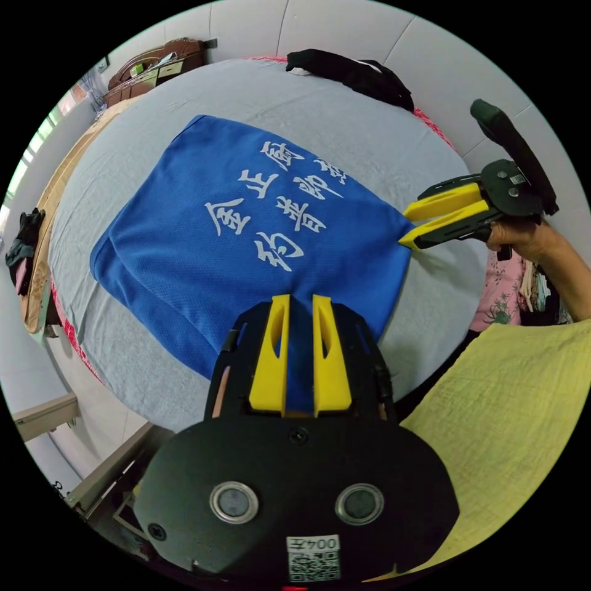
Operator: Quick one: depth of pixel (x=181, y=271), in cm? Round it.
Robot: About 14 centimetres.
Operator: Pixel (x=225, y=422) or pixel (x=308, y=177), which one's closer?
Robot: Pixel (x=225, y=422).
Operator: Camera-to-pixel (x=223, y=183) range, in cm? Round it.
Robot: About 16 centimetres.
